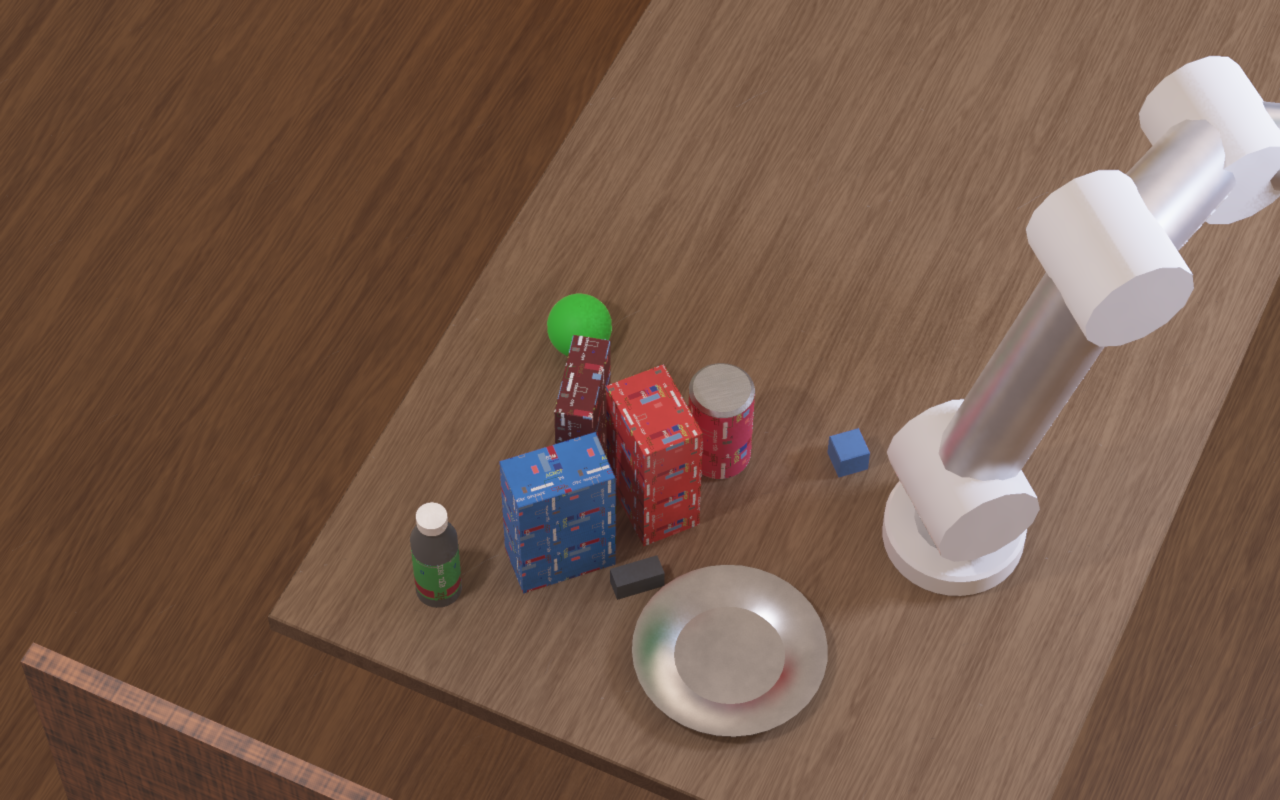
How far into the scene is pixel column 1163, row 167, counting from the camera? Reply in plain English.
Somewhere near 2.74 metres.
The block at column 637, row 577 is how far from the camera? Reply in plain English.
The depth is 2.96 metres.
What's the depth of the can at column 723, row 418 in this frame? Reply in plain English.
The camera is 2.96 metres from the can at column 723, row 418.
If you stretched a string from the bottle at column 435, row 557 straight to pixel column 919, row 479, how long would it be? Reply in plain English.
Somewhere around 0.48 metres.
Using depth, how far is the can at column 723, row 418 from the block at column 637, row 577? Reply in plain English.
It comes to 0.18 metres.
